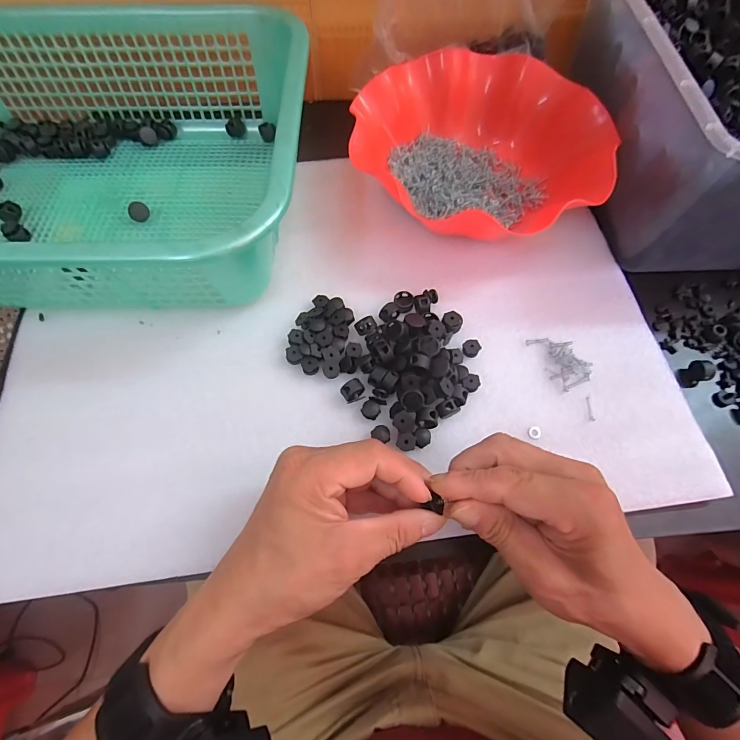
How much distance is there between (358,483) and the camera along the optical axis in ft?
0.686

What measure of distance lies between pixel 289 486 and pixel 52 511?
183 millimetres

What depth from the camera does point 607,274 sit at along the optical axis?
0.358 metres

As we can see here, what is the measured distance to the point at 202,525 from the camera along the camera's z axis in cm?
27.1

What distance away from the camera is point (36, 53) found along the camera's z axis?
386 millimetres

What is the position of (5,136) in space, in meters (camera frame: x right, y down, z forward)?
(-0.373, -0.239, 0.407)

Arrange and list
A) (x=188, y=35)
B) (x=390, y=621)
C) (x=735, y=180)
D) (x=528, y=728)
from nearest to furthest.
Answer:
(x=735, y=180) < (x=528, y=728) < (x=188, y=35) < (x=390, y=621)

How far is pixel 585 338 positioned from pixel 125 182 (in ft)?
1.501

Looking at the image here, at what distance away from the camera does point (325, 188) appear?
1.310 feet

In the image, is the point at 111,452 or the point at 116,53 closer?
the point at 111,452

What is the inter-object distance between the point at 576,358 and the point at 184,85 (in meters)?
0.459

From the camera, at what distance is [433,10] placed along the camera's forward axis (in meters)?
0.365

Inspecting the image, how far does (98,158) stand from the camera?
0.412m

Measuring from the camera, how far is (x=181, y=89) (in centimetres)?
40.8

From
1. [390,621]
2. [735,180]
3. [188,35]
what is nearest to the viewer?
[735,180]

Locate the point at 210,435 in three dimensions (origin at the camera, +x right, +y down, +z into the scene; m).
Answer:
(-0.118, 0.049, 0.294)

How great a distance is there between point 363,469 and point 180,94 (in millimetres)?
437

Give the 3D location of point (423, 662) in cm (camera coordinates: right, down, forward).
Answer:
(5.0, 27.7, 37.8)

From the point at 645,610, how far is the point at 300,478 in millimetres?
189

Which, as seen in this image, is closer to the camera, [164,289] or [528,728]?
[164,289]

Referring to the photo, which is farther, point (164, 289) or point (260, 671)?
point (260, 671)

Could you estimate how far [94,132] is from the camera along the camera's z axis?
411 millimetres
